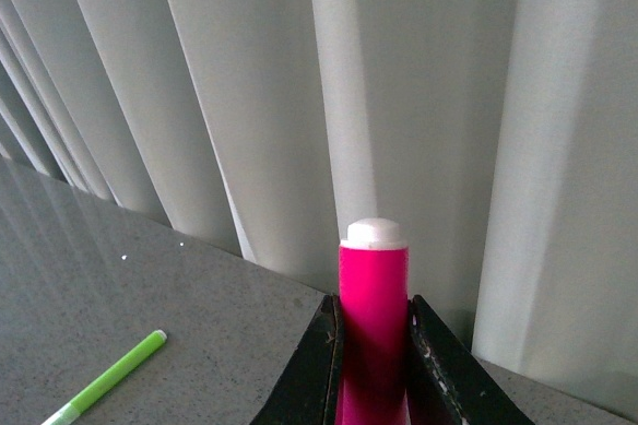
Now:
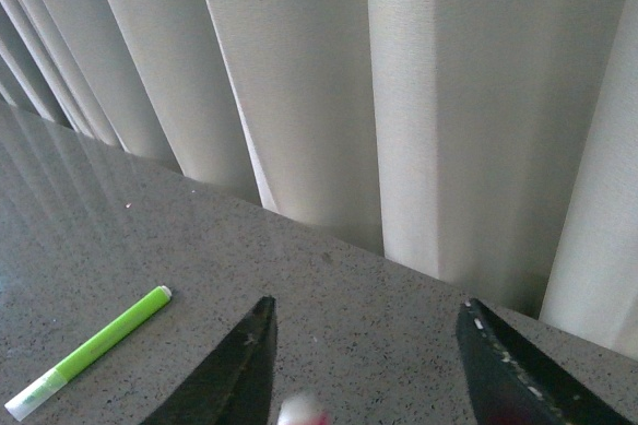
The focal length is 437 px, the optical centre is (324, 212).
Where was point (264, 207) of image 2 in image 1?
[245, 258]
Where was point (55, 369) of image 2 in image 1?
[70, 404]
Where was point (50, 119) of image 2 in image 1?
[46, 173]
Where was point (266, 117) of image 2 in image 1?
[246, 186]
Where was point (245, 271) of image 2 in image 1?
[229, 315]
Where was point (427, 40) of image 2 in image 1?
[365, 147]
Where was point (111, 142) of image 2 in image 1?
[105, 196]
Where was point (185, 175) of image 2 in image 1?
[174, 228]
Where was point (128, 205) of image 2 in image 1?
[124, 257]
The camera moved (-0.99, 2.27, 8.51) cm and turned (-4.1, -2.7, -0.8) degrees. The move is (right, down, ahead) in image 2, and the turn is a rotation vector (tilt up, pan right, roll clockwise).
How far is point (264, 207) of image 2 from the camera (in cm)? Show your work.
Same point in image 1: (245, 258)
Lens distortion: small
With the camera's turn undone = (245, 258) rotated by (4.1, 2.7, 0.8) degrees = (266, 225)
Disparity in y = 225 - 207 = 18 px
Pixels from centre = 225 - 212 = 13 px
Depth = (focal length * move down - pixels from centre * move ahead) / disparity = (437 * 2.27 - 13 * 8.51) / 18 = (991.99 - 110.63) / 18 = 881.36 / 18 = 49.0 cm
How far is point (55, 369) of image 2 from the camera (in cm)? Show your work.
Same point in image 1: (70, 404)
Lens distortion: small
With the camera's turn undone = (70, 404) rotated by (4.1, 2.7, 0.8) degrees = (101, 360)
Disparity in x = 101 - 55 = 46 px
Pixels from centre = 101 - 324 = -223 px
Depth = (focal length * move right - pixels from centre * move ahead) / disparity = (437 * (-0.99) - (-223) * 8.51) / 46 = (-432.63 - (-1897.73)) / 46 = 1465.1 / 46 = 31.8 cm
